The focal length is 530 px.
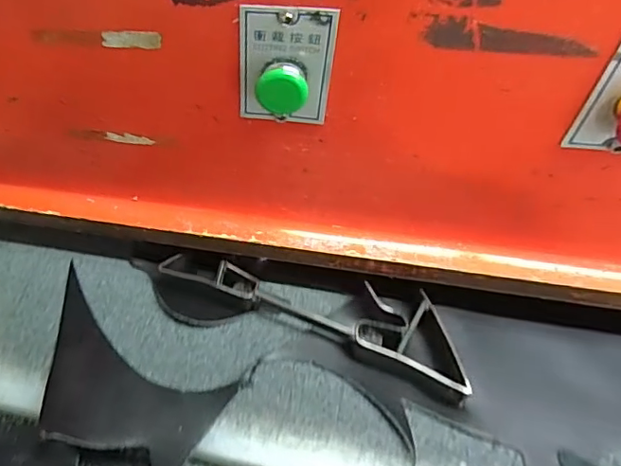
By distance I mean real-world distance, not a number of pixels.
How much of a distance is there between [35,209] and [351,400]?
13.10 inches

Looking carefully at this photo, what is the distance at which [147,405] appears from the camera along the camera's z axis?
446mm

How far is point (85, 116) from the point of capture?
401mm

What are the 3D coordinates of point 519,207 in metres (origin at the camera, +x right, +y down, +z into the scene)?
(0.152, -0.022, 0.454)

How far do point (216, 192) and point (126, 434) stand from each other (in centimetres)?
21.4

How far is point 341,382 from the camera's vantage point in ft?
1.581

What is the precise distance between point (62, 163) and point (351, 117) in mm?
254

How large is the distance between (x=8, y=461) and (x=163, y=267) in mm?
211

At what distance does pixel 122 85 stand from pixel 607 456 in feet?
1.512

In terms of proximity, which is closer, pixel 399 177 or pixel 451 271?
pixel 399 177

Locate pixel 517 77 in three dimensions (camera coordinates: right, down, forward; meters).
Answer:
(0.121, -0.097, 0.354)

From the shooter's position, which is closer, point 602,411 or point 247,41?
point 247,41

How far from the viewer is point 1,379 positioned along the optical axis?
43.7 cm

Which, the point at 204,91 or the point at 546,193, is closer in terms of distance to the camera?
the point at 204,91

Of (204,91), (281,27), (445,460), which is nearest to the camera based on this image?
(281,27)

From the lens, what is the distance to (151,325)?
0.489 metres

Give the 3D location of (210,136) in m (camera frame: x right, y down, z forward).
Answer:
(-0.080, -0.076, 0.408)

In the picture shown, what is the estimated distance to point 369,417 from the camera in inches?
18.42

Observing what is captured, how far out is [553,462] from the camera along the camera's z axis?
0.468m

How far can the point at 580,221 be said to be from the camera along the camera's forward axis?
45.7 cm

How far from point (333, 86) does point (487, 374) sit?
11.48 inches

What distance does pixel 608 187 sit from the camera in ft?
1.395

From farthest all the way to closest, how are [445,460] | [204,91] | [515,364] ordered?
[515,364], [445,460], [204,91]
